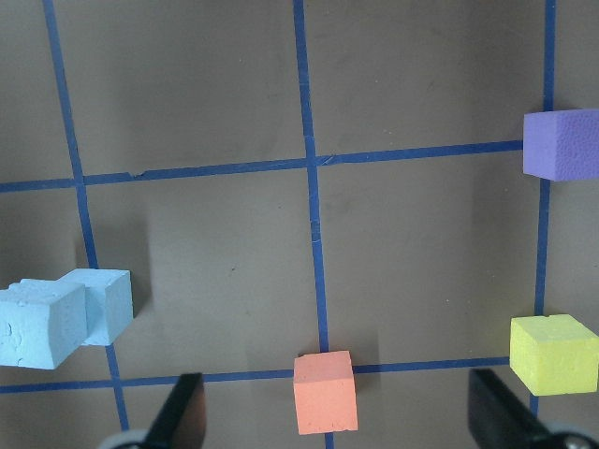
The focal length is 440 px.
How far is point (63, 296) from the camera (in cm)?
38.4
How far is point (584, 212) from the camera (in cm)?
44.7
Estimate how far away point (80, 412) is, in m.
0.517
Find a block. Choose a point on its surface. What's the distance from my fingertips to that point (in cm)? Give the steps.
Where the fingertips would meet: pixel (333, 381), depth ≈ 16.0 cm
Block: pixel (323, 376), depth ≈ 44.1 cm
Ahead = object depth − fingertip depth = 44.1 − 16.0 = 28.1 cm
Right of the fingertips ≈ 1.0 cm
Down from the fingertips ≈ 9.6 cm
Distance = √(ahead² + right² + down²) = √(28.1² + 1.0² + 9.6²) = 29.7 cm
